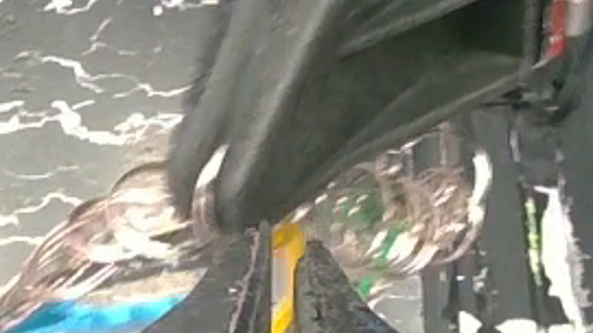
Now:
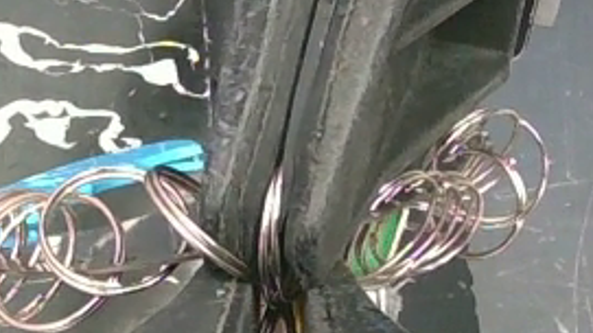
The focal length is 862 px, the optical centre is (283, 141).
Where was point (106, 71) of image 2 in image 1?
hidden
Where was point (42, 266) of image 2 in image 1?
hidden
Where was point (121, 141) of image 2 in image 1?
hidden
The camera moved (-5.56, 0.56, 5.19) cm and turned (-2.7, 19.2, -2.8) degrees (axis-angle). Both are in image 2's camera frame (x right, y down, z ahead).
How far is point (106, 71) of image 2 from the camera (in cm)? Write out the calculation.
Same point in image 1: hidden, so can't triangulate
Depth by eye ≈ 42.5 cm
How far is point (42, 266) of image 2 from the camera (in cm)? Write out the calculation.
Same point in image 1: hidden, so can't triangulate
Depth by eye ≈ 38.4 cm
